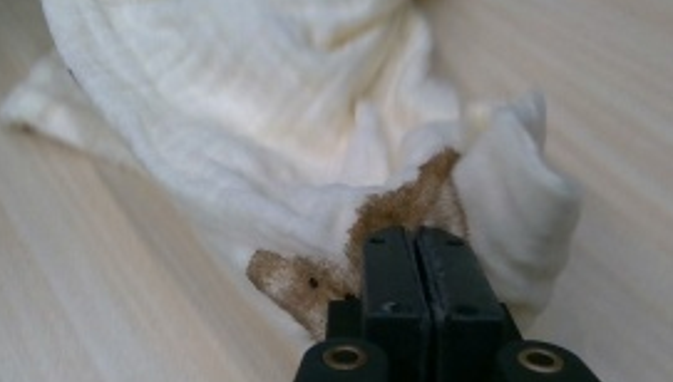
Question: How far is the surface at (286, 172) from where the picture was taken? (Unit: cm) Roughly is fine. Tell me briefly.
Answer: The surface at (286, 172) lies at roughly 15cm from the camera.

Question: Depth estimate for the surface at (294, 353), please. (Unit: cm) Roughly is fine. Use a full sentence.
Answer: The estimated depth of the surface at (294, 353) from the camera is 14cm.

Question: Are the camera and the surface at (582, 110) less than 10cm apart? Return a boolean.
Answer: False

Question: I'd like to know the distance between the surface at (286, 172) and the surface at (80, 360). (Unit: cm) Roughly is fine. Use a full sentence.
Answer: The estimated distance from the surface at (80, 360) to the surface at (286, 172) is 8cm.

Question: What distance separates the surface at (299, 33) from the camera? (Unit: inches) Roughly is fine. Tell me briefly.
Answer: From the lens, the surface at (299, 33) is about 7in away.

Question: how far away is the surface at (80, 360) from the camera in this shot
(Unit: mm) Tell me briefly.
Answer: The surface at (80, 360) lies at roughly 150mm from the camera.

